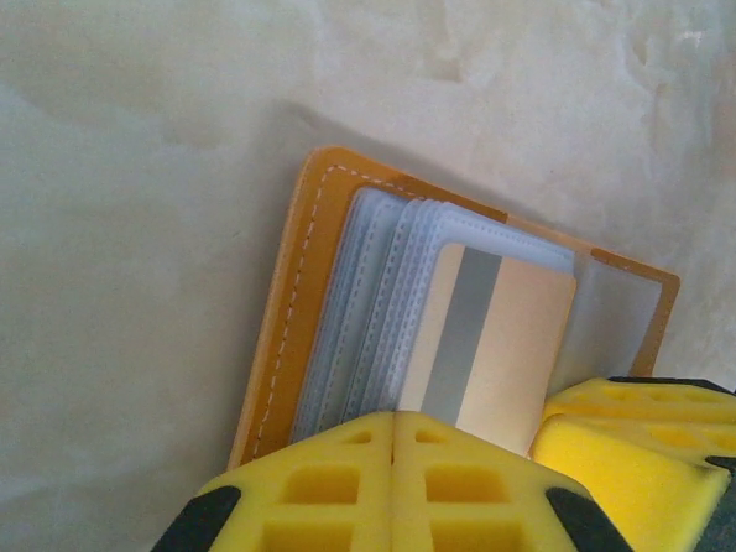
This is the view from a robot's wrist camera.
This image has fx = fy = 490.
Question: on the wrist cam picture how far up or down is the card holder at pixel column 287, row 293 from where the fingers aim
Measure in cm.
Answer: 3.0 up

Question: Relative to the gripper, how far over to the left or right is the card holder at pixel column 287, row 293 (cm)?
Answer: 1.8 left

